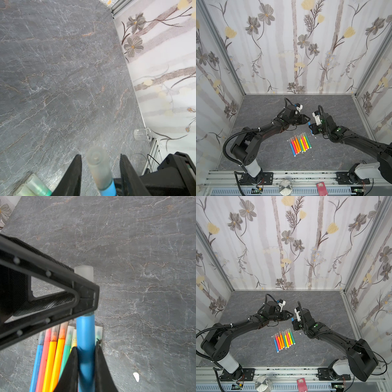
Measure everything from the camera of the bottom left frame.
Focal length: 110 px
(1) From this vantage point, how far off is the small white scrap located at (136,376)? Roughly is fine.
Solution: around 194 millimetres
(2) From this vantage point, how far off is the bright blue barrel located at (85,329)? Roughly is fine.
Solution: around 84 millimetres
(3) From this vantage point, how far off is the surface at (40,374)? Roughly is fine.
Solution: around 221 millimetres
(4) From this vantage point, how far off is the surface at (42,362)? Roughly is fine.
Solution: around 227 millimetres
(5) From this vantage point, how far off is the surface at (110,288)? Roughly is fine.
Solution: around 246 millimetres
(6) From this vantage point, how far off is the surface at (135,378)? Roughly is fine.
Solution: around 194 millimetres
